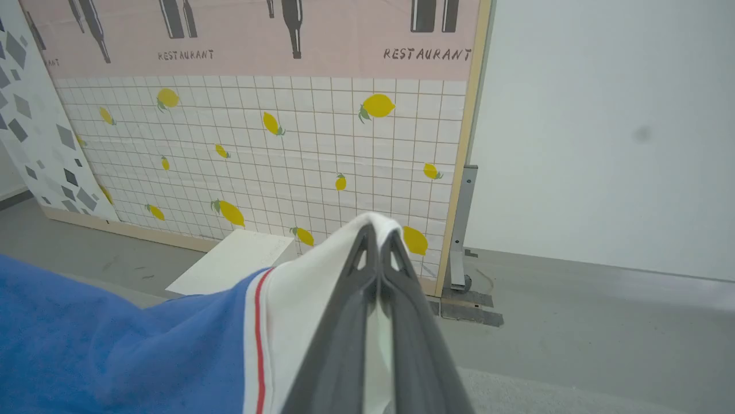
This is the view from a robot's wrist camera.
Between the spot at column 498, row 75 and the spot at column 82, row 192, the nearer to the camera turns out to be the spot at column 498, row 75.
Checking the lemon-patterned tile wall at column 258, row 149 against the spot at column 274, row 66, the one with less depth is the spot at column 274, row 66.
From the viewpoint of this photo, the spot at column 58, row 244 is 1143 mm away.
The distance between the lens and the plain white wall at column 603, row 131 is 710 mm.
